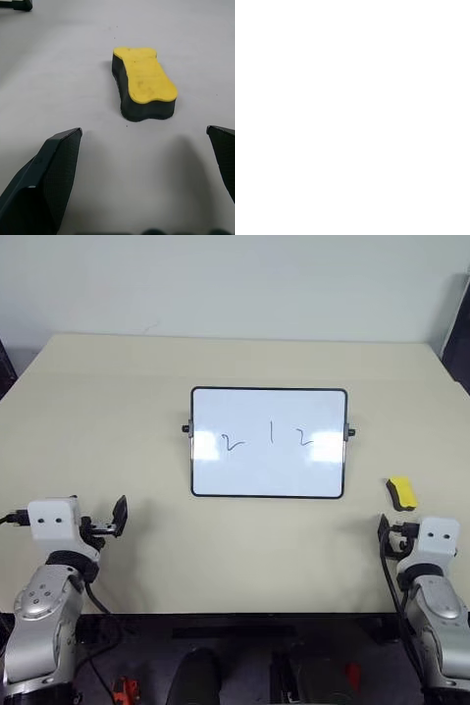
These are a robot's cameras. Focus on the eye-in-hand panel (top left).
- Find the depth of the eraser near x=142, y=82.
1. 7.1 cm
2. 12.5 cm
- 2
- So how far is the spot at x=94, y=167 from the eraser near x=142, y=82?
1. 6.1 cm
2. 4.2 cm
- 1
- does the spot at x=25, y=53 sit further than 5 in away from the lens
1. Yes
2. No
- 1
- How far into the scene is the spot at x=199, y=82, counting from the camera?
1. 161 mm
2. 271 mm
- 1
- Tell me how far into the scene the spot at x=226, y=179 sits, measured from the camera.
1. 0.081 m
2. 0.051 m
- 1
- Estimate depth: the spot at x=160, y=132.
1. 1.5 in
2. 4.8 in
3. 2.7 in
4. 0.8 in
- 2
